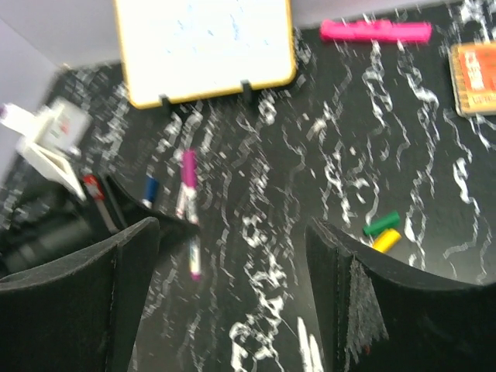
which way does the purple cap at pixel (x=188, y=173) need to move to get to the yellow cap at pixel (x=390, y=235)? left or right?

right

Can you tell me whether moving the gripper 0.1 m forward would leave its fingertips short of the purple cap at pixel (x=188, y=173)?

yes

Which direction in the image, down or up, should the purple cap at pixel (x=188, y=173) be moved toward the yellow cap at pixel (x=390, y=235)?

down

